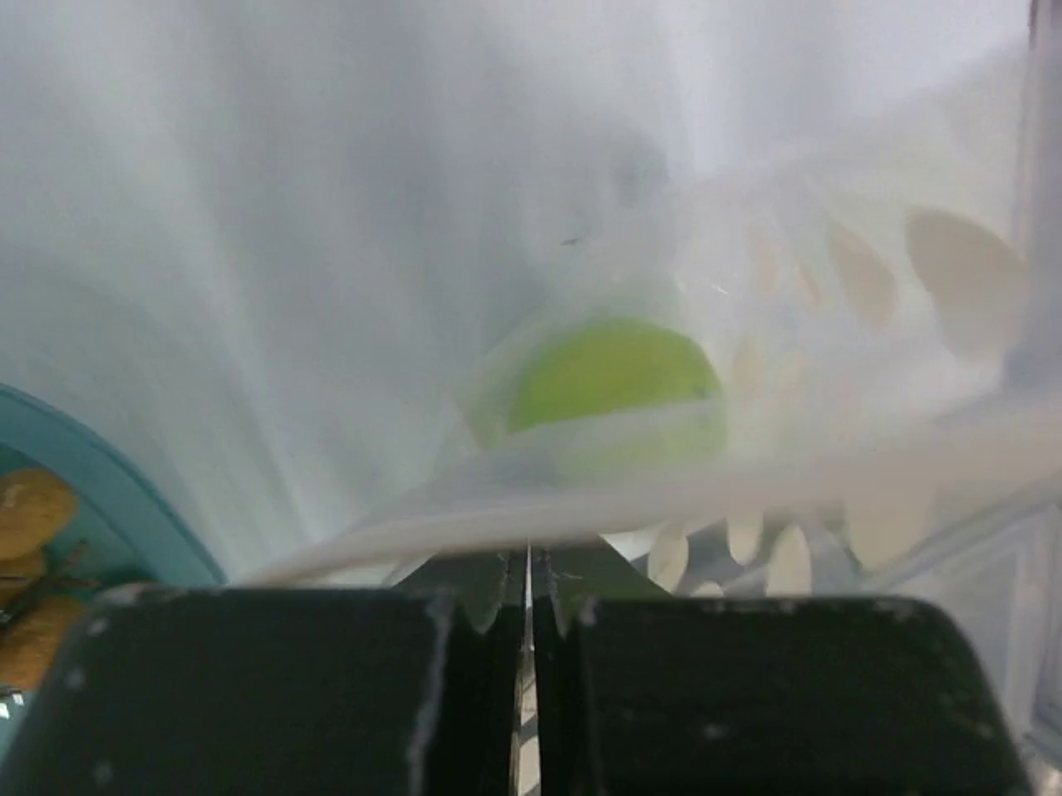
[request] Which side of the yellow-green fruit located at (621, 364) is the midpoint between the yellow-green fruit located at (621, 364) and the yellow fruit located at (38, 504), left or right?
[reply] Left.
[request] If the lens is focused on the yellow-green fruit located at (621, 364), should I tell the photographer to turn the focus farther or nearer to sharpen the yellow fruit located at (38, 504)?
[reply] Nearer.
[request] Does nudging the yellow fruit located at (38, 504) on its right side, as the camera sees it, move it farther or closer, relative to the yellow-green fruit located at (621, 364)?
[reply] Farther.
